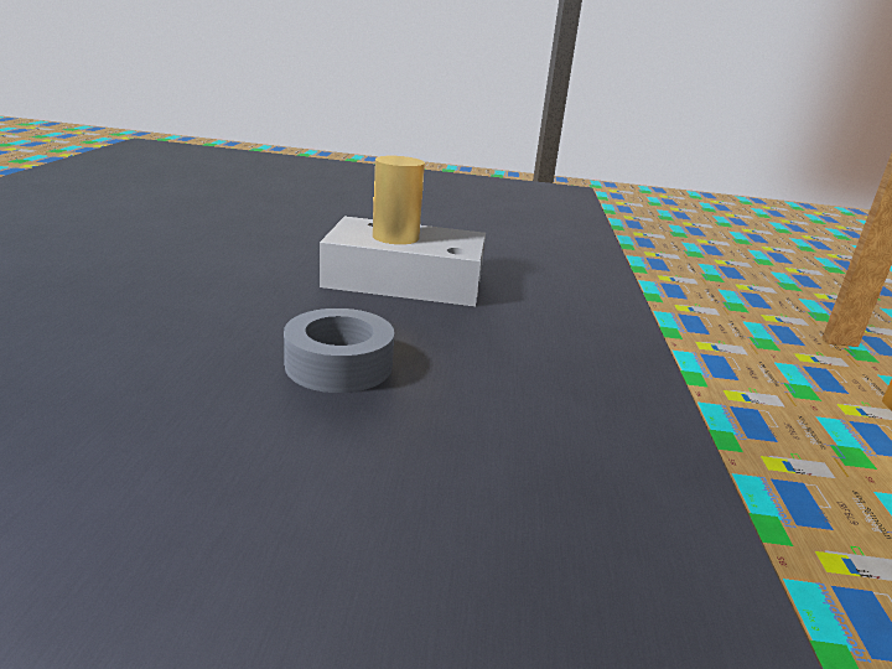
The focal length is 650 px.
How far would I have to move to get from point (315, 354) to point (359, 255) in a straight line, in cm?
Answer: 12 cm
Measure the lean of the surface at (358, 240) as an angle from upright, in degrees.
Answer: 88°
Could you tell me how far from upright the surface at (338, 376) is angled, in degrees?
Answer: 0°
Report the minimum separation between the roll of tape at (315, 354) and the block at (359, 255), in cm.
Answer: 7 cm
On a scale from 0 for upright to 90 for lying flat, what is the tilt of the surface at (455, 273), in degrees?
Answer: 0°
